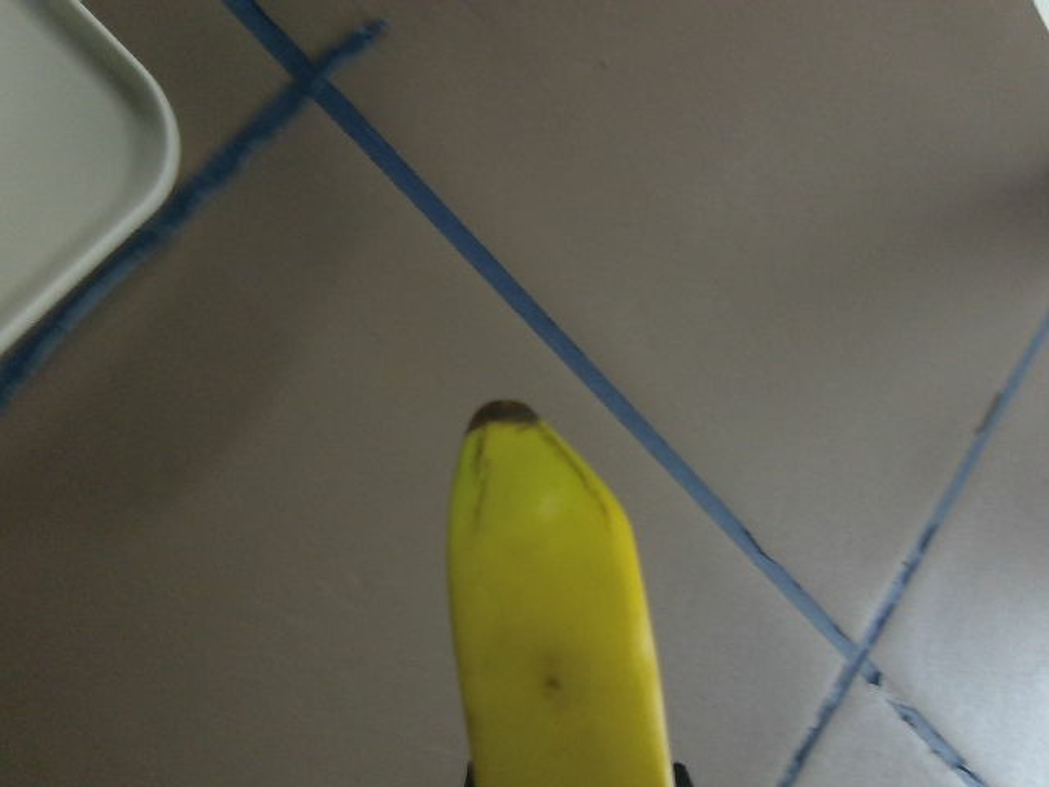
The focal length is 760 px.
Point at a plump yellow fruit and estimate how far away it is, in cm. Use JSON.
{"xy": [554, 648], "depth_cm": 12.2}
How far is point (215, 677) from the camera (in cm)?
28.0
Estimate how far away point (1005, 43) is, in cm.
43.6
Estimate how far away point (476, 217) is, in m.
0.316
